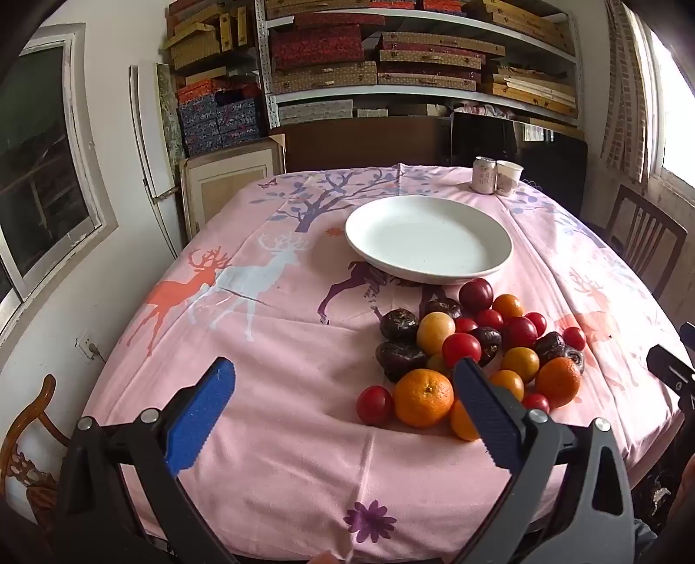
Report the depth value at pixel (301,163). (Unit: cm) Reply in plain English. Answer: Depth: 129.9 cm.
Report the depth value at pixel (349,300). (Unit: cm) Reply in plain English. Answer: Depth: 31.8 cm.
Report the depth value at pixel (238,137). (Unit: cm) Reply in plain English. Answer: Depth: 129.4 cm.
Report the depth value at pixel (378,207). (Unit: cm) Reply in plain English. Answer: Depth: 45.9 cm.
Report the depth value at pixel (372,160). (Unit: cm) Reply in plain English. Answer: Depth: 127.9 cm.
